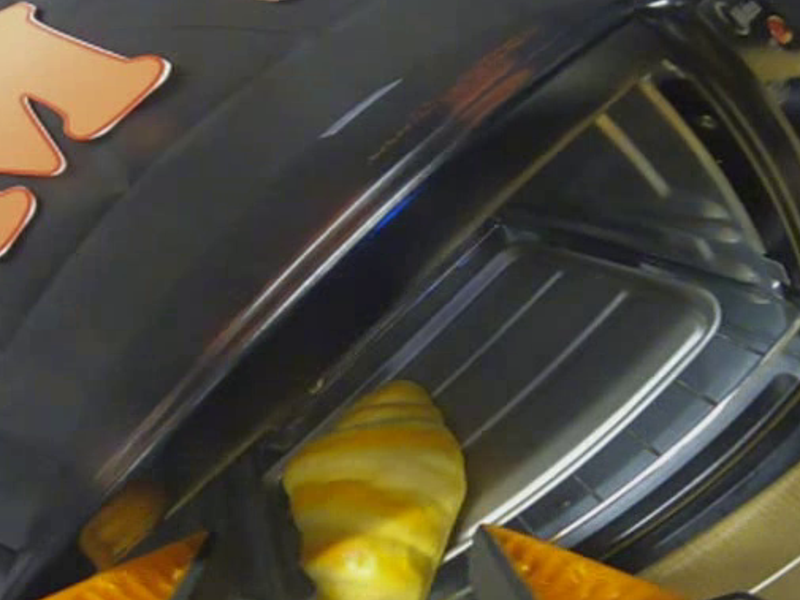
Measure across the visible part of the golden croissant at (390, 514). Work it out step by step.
True span ≈ 6.2 cm
Edges: (301, 536), (465, 497)
Span in the image = √((465 − 301)² + (536 − 497)²) = 169 px
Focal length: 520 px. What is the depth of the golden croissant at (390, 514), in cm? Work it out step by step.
Distance = focal length × true span ÷ span in the image = 520 × 6.2 ÷ 169 = 19.1 cm
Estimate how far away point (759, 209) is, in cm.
10.0
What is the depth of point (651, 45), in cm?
8.0
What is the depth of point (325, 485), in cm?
19.0
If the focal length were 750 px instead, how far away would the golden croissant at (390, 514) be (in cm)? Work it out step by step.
Distance = focal length × true span ÷ span in the image = 750 × 6.2 ÷ 169 = 27.5 cm
